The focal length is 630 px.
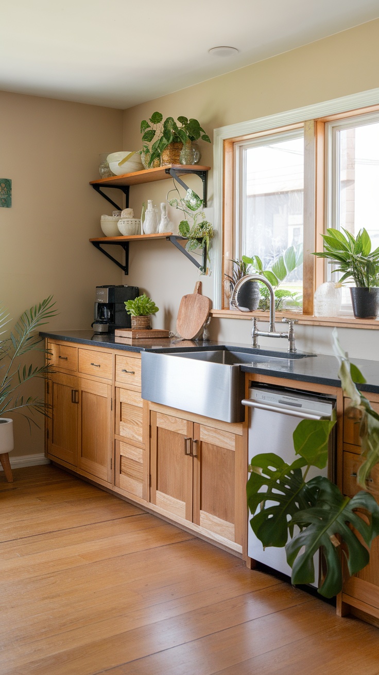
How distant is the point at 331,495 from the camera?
2.16 meters

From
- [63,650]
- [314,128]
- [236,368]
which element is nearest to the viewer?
[63,650]

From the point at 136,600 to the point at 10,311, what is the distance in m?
2.42

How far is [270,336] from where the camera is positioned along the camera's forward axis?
314 cm

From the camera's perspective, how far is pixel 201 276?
390cm

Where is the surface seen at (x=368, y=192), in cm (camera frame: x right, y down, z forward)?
(86, -70, 300)

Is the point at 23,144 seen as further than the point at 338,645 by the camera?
Yes

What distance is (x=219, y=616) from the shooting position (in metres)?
2.29

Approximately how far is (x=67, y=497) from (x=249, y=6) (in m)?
2.74

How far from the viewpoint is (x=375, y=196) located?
2.97m

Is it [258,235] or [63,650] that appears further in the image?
[258,235]

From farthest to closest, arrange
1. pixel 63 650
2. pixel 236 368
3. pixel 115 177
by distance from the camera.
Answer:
pixel 115 177 > pixel 236 368 > pixel 63 650

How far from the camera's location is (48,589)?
2.51m

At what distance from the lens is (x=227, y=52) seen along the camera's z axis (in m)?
3.31

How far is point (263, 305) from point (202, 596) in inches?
65.0

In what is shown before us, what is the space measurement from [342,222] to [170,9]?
50.5 inches

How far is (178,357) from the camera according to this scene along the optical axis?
293 cm

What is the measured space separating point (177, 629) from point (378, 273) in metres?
1.75

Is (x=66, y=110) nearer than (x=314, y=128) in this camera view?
No

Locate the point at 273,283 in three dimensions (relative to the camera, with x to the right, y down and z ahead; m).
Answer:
(0.46, -0.30, 3.46)

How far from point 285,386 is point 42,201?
8.49ft

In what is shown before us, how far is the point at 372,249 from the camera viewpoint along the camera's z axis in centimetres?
299

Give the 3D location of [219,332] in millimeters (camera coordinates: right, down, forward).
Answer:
(181, -29, 3760)
